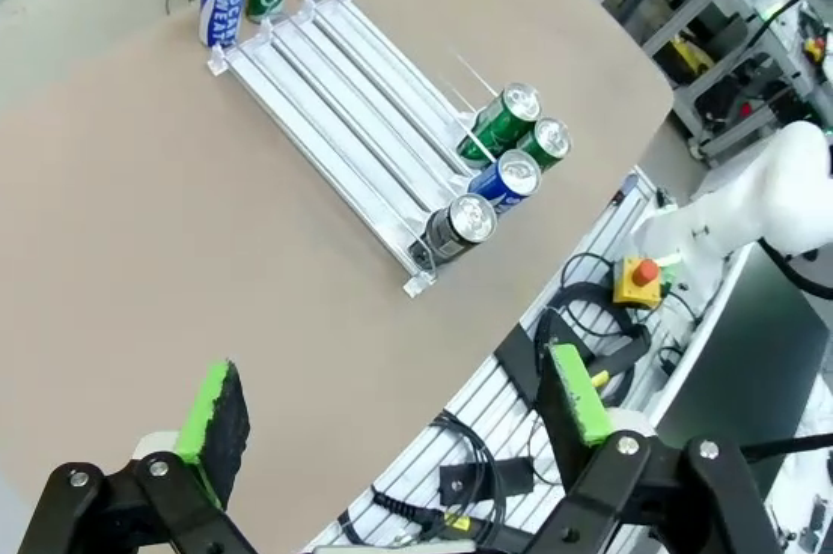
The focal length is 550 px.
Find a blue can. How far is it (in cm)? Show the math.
Position in the image: (512, 178)
Opposite edges: (493, 164), (522, 200)
Size in the image = √((522 − 493)² + (200 − 164)²) = 46 px
Real size ≈ 4.8 cm
Depth = focal length × real size ÷ size in the image = 550 × 4.8 ÷ 46 = 57.4 cm
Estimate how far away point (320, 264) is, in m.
0.609
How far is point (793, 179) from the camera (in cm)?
58.0
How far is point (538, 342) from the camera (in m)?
0.799
